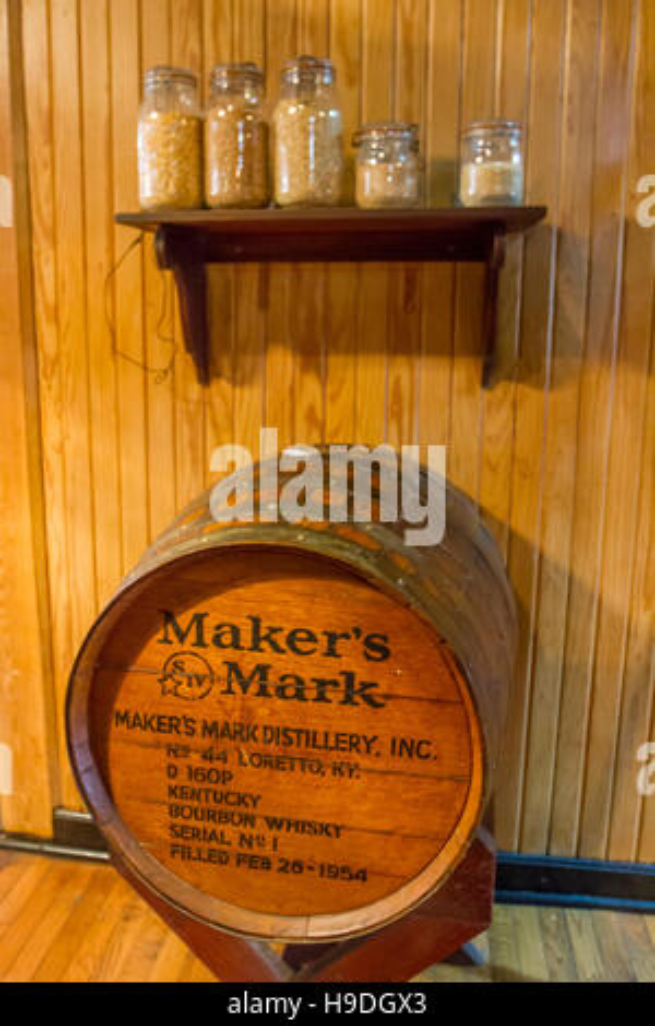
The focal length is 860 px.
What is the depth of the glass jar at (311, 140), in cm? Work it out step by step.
Endpoints: (308, 56), (307, 206)
Physical size ≈ 29.2 cm
Size in the image = √((308 - 307)² + (206 - 56)²) = 150 px
Depth = focal length · physical size / size in the image = 860 · 29.2 / 150 = 167.4 cm
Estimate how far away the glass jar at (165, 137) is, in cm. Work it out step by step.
Endpoints: (168, 66), (170, 208)
Physical size ≈ 28.3 cm
Size in the image = √((170 - 168)² + (208 - 66)²) = 142 px
Depth = focal length · physical size / size in the image = 860 · 28.3 / 142 = 171.4 cm
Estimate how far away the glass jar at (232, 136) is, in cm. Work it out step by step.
Endpoints: (237, 63), (236, 208)
Physical size ≈ 28.5 cm
Size in the image = √((237 - 236)² + (208 - 63)²) = 145 px
Depth = focal length · physical size / size in the image = 860 · 28.5 / 145 = 169.0 cm
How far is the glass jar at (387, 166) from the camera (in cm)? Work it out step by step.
Endpoints: (387, 123), (387, 208)
Physical size ≈ 16.6 cm
Size in the image = 208 - 123 = 85 px
Depth = focal length · physical size / size in the image = 860 · 16.6 / 85 = 168.0 cm
